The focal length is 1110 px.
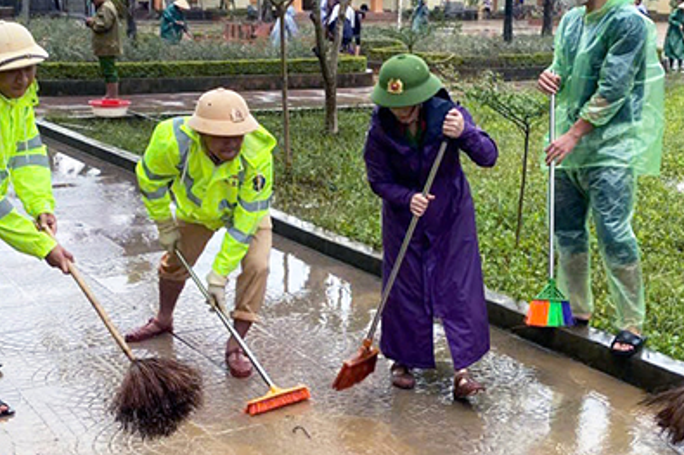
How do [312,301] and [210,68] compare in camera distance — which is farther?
[210,68]

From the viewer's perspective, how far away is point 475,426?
4.71 meters

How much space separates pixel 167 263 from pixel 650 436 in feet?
8.26

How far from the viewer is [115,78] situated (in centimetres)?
1499

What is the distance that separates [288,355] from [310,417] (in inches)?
33.6

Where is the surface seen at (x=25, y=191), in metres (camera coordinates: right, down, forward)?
(-1.36, -0.15, 4.79)

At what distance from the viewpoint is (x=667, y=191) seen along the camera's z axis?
343 inches

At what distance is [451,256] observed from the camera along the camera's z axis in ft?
16.1

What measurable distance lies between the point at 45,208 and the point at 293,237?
10.7 ft

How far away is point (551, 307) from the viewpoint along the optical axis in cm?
539

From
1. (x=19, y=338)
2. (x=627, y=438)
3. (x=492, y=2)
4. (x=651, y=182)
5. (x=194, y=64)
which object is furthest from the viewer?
(x=492, y=2)

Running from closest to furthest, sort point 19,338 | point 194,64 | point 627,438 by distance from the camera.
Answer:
point 627,438 < point 19,338 < point 194,64

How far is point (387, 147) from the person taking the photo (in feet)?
16.1

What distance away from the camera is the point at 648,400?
182 inches

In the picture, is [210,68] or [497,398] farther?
[210,68]

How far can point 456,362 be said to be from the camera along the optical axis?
16.1 feet

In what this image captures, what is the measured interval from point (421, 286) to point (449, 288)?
5.3 inches

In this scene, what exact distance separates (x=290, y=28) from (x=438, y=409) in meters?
16.7

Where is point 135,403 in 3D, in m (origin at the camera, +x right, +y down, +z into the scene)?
(-0.79, 0.68, 4.22)

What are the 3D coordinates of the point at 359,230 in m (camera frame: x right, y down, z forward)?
(0.12, 0.03, 7.55)

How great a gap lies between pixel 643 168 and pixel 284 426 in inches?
79.8

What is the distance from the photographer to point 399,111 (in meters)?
4.74
